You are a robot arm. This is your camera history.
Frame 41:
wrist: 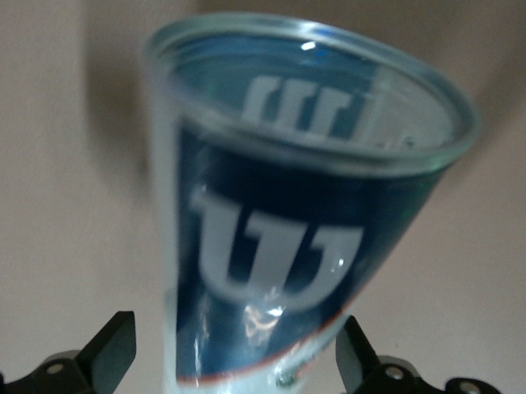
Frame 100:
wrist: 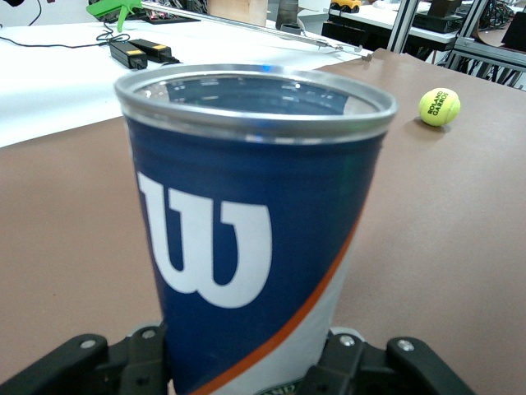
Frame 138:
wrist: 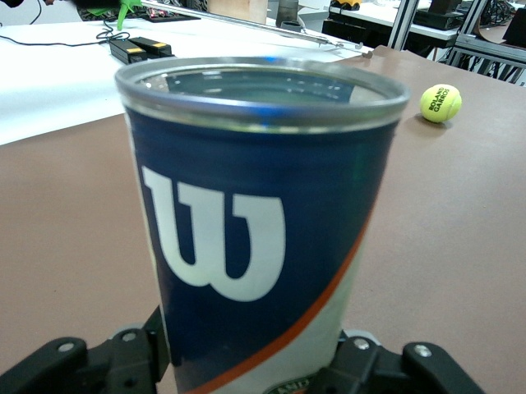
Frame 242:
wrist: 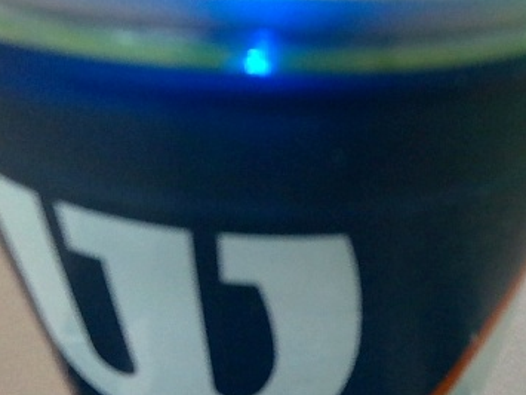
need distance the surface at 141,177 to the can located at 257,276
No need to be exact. They're about 2 cm apart.
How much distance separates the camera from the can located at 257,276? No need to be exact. It's 7 cm away.
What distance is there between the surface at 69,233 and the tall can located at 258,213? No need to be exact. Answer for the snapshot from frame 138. Just about 30 cm.
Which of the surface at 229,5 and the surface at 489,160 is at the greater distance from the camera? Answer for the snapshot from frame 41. It would be the surface at 489,160.
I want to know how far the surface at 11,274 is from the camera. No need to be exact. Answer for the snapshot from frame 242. The depth is 29 cm.
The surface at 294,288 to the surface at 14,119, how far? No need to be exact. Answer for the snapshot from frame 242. The distance is about 4 cm.
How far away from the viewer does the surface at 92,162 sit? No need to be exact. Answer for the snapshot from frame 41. Roughly 14 cm from the viewpoint.
